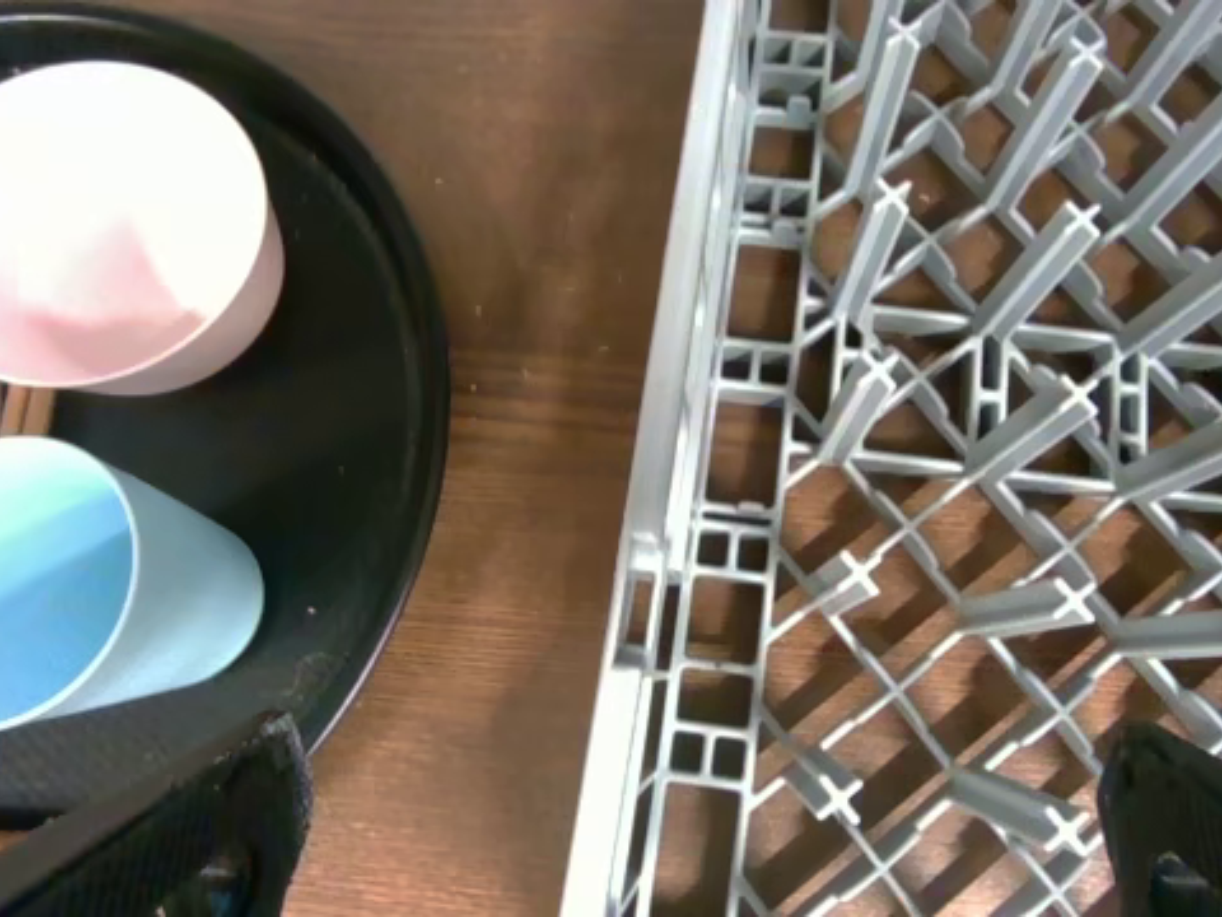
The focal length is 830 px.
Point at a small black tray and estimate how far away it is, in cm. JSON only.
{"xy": [296, 447], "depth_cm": 31.1}
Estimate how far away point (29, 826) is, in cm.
27.9
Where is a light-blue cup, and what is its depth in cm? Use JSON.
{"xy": [75, 594], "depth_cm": 26.9}
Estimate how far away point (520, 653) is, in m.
0.29
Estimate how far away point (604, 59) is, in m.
0.36
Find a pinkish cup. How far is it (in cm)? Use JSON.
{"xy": [85, 253], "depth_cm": 32.3}
